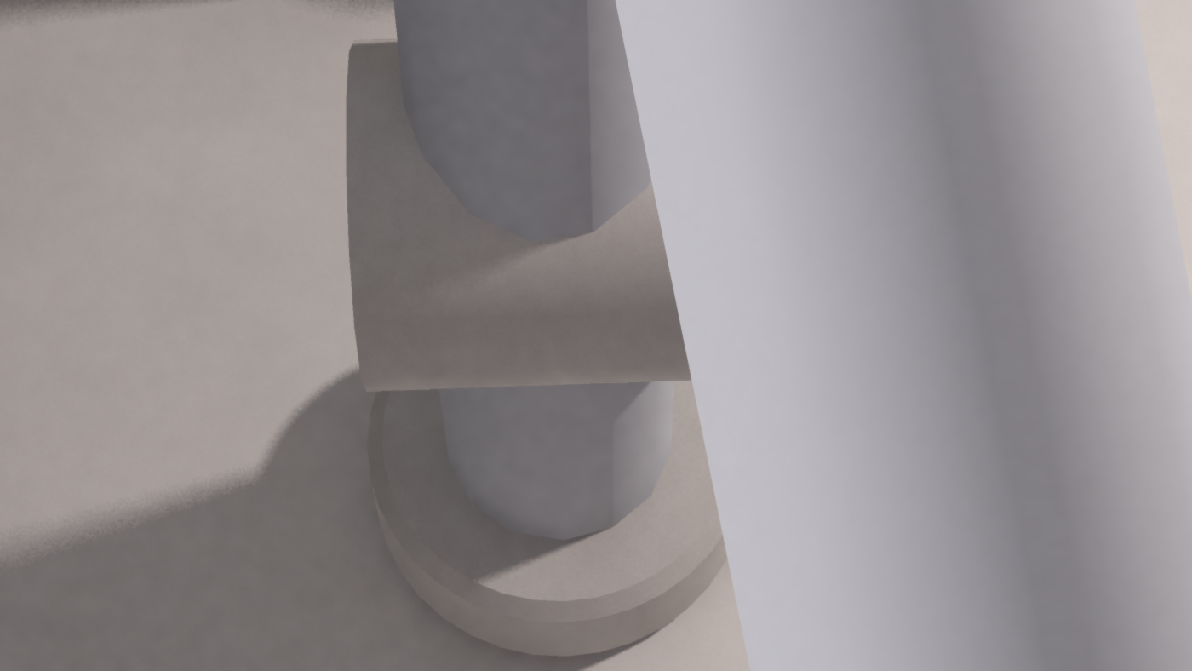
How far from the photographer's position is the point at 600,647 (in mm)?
719

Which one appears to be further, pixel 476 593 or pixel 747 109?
pixel 476 593

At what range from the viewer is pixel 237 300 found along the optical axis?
0.766 meters

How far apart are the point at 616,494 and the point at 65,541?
152 millimetres

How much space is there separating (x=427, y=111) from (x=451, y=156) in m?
0.010

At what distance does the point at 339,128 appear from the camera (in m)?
0.787

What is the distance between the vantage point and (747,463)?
0.307m

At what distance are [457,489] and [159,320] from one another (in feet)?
0.354

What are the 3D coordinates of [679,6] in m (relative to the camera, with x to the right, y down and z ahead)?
(0.009, -0.034, 0.301)

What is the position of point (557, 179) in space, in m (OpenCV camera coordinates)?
(-0.007, -0.030, 0.550)

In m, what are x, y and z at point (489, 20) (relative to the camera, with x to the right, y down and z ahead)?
(-0.019, -0.057, 0.518)

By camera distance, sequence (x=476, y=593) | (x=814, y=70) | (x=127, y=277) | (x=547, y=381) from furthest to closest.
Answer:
(x=127, y=277) → (x=476, y=593) → (x=547, y=381) → (x=814, y=70)

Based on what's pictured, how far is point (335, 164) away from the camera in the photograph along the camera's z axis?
78.2cm

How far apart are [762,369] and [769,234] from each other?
0.58 inches

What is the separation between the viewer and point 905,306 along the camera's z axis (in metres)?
0.293

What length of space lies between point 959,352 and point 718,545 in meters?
0.419

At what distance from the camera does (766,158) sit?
0.296 metres

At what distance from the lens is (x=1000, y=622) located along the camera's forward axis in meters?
0.294

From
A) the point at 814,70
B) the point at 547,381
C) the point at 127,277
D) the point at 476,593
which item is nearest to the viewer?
the point at 814,70

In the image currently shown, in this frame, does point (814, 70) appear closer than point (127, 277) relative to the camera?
Yes

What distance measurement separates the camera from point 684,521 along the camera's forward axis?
27.69 inches

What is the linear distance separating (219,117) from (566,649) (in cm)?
18.2
